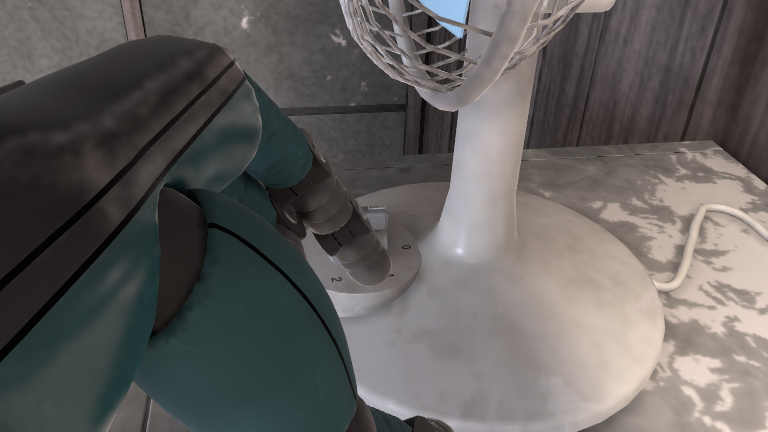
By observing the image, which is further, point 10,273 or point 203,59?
point 203,59

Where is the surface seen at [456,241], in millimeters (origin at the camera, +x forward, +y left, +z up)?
(344, -37, -13)

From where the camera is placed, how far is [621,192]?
48.6 cm

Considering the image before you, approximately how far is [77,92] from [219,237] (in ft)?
0.089

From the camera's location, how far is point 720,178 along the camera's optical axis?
0.508m

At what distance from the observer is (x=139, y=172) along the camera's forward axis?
0.083m

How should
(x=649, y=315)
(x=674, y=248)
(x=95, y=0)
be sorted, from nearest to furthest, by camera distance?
(x=649, y=315)
(x=674, y=248)
(x=95, y=0)

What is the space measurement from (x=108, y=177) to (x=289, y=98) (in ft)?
5.004

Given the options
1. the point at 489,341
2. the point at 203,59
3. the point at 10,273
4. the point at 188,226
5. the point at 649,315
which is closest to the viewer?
the point at 10,273

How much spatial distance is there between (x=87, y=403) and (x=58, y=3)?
1.519 metres

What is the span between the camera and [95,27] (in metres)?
1.407

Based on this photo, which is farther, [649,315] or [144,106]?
[649,315]

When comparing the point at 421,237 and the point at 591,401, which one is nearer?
the point at 591,401

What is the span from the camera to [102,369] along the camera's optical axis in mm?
70

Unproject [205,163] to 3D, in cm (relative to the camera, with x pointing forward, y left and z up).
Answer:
(10.4, 2.8, 0.8)

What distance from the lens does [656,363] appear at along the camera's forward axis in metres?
0.337

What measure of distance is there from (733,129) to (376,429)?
521 mm

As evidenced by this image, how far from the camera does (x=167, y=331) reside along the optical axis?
0.086 m

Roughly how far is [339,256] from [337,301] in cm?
13.6

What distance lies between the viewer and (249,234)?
9.3 centimetres

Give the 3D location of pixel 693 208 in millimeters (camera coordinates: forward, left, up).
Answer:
(471, -219, 5)

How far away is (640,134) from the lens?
682 mm

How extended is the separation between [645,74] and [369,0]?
36.14 inches
